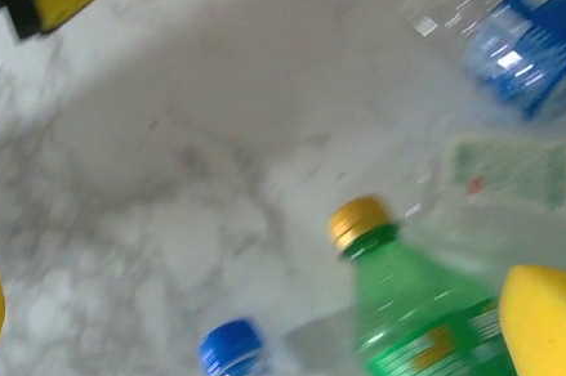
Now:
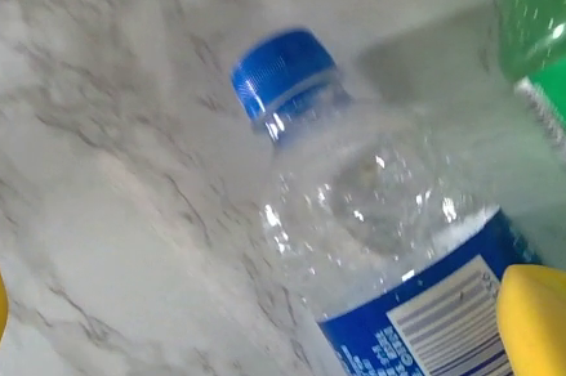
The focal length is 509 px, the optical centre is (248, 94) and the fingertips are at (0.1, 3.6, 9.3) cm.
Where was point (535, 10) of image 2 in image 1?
[367, 320]
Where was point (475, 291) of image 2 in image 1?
out of view
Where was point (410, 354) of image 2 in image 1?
out of view
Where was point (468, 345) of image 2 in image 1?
out of view
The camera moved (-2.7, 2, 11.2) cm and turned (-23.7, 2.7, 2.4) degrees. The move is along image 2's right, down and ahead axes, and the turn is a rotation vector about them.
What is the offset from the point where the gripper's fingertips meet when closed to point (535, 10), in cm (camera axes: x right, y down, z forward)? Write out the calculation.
Match in image 1: (367, 320)
Lens distortion: small
Corrected for the turn = (367, 320) rotated by (23.7, -2.7, -2.4) degrees = (337, 91)
Parallax in x = 337 - 535 = -198 px
Pixels from centre = 337 - 248 = 89 px
Depth = (focal length × move right - pixels from centre × move ahead) / parallax = (509 × (-2.7) - 89 × 11.2) / (-198) = (-1374.3 - 996.8) / (-198) = -2371.1 / (-198) = 12.0 cm
Right of the camera = (x - centre x) × depth / focal length = (535 - 248) × 12.0 / 509 = 6.8 cm
Down from the camera = (y - centre y) × depth / focal length = (10 - 94) × 12.0 / 509 = -2.0 cm
From the fingertips = (right, down, depth) - fingertips = (6.8, -2.0, 12.0) - (0.1, 3.6, 9.3) = (6.7, -5.6, 2.7) cm
Between the fingers? no
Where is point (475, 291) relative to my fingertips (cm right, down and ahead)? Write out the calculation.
Match in image 1: out of view, so can't triangulate
Depth by eye ≈ 10.7 cm
Right of the camera = (x - centre x) × depth / focal length = (475 - 248) × 10.7 / 509 = 4.8 cm
Down from the camera = (y - centre y) × depth / focal length = (291 - 94) × 10.7 / 509 = 4.1 cm
From the fingertips = (right, down, depth) - fingertips = (4.8, 4.1, 10.7) - (0.1, 3.6, 9.3) = (4.7, 0.5, 1.4) cm
Between the fingers? maybe
